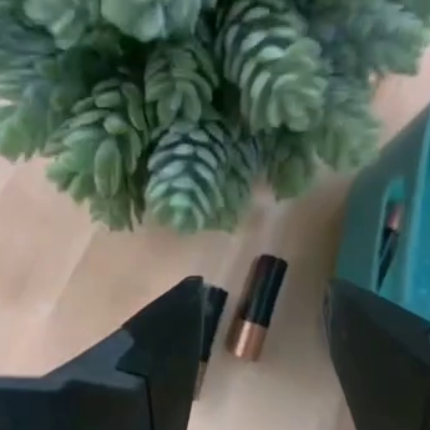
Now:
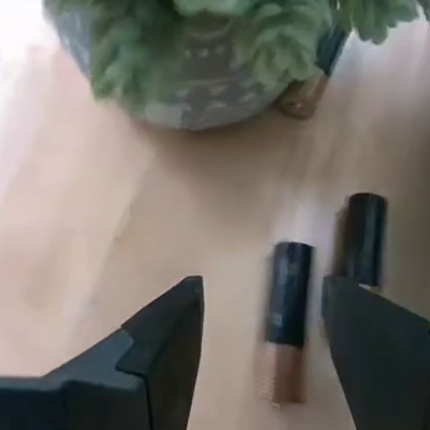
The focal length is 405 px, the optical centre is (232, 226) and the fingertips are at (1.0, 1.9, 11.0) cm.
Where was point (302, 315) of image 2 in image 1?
[210, 343]
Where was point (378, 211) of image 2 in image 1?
[278, 270]
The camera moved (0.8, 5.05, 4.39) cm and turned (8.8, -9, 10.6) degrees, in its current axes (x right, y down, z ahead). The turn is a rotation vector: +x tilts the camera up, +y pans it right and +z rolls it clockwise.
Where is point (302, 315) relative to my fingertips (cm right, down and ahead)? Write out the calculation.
In image 1: (210, 343)
Lens distortion: small
With the camera's turn undone = (210, 343) rotated by (-8.8, 9, -10.6) degrees = (304, 411)
Parallax in y = 411 - 315 = 96 px
Pixels from centre = 411 - 226 = 185 px
Depth = (focal length * move down - pixels from centre * move ahead) / parallax = (405 * 5.05 - 185 * 4.39) / 96 = (2045.25 - 812.15) / 96 = 1233.1 / 96 = 12.8 cm
Right of the camera = (x - centre x) * depth / focal length = (302 - 232) * 12.8 / 405 = 2.2 cm
Down from the camera = (y - centre y) * depth / focal length = (315 - 226) * 12.8 / 405 = 2.8 cm
From the fingertips = (right, down, depth) - fingertips = (2.2, 2.8, 12.8) - (1.0, 1.9, 11.0) = (1.2, 0.9, 1.8) cm
Between the fingers? no
